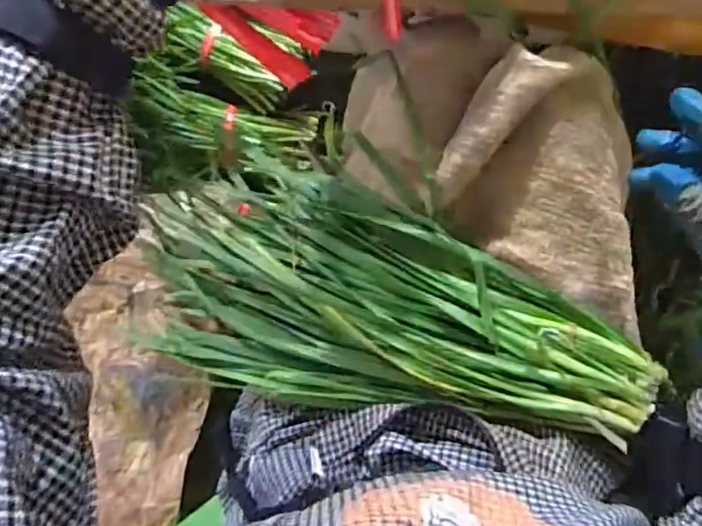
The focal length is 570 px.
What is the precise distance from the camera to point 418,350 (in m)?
0.425

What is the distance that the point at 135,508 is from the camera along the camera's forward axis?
65.8cm

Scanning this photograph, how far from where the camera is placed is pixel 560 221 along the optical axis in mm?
404

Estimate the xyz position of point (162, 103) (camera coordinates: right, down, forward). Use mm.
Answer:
(-240, -207, 751)

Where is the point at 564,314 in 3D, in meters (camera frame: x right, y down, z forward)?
(0.157, 0.037, 0.409)

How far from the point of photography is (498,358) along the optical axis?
0.408 metres

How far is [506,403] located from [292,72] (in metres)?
0.314

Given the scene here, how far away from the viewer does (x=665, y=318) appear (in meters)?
0.596

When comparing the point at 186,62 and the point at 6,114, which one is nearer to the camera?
the point at 6,114

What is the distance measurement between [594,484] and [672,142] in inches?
9.62

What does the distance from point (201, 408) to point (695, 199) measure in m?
0.554

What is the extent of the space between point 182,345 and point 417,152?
266 mm

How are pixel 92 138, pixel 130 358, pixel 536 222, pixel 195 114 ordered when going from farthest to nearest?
pixel 195 114 > pixel 130 358 > pixel 536 222 > pixel 92 138

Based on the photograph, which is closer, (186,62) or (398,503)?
(398,503)

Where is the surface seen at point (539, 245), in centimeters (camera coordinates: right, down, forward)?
(14.0, -1.3, 41.1)

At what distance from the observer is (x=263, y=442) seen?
1.635 ft

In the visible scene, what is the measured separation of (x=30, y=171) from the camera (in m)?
0.270

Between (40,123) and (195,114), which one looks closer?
(40,123)

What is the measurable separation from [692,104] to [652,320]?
13.38 inches

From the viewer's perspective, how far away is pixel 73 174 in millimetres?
284

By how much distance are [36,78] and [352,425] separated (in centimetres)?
29.9

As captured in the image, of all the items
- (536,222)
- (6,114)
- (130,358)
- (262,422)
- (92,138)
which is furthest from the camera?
(130,358)

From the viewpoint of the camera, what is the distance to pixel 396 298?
0.436 metres
